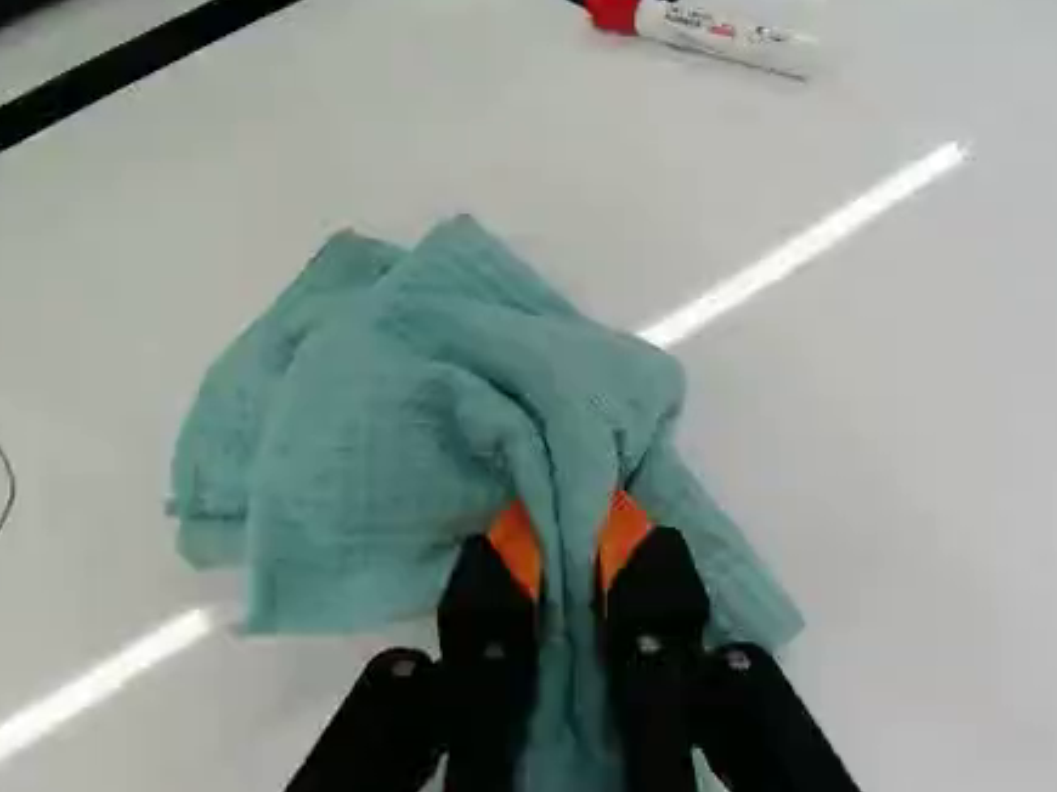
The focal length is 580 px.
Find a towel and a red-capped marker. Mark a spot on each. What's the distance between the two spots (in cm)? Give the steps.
Towel: at (421, 387), depth ≈ 18.4 cm
Red-capped marker: at (686, 27), depth ≈ 28.5 cm
Gap in the image plane ≈ 21.0 cm
Depth gap = 28.5 − 18.4 = 10.1 cm
Straight-line distance = √(gap in the image plane² + depth gap²) = √(21.0² + 10.1²) = 23.3 cm
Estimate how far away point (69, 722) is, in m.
0.20
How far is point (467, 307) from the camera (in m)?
0.19
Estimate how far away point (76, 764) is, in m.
0.19
